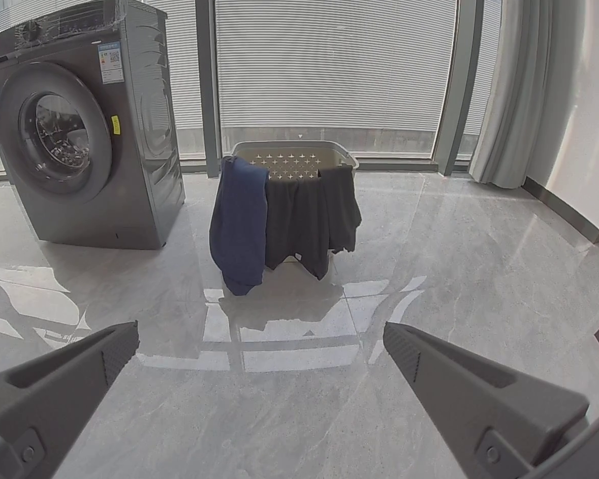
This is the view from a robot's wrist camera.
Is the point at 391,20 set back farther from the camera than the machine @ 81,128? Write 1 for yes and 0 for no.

1

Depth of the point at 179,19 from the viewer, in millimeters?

The camera is 953 mm from the point at 179,19.

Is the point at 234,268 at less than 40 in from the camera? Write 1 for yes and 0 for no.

1

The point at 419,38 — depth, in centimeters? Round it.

Around 124 cm.

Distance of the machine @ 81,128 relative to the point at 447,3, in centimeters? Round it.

~199 cm

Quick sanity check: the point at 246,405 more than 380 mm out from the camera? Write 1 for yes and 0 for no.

1

